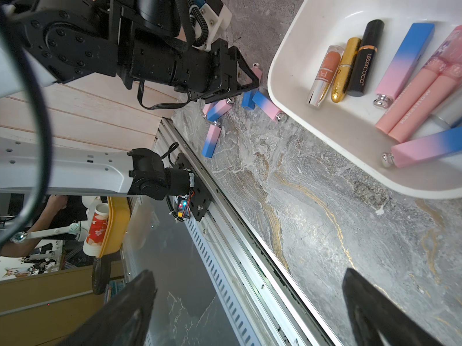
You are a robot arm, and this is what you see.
Input: If I want the fingers aimed exactly at the lipstick at (375, 25), how do I shift them without going forward in mm?
Output: 146 mm to the right, 128 mm up
Input: If I want the fingers aimed exactly at the gold tube at (352, 47), how do I shift them without going forward in mm?
Output: 126 mm to the right, 108 mm up
Input: Can you tell how far the gold tube at (352, 47) is from the camera in mm?
Output: Roughly 247 mm
Input: Camera distance of the lipstick at (375, 25) in mm?
Output: Roughly 231 mm
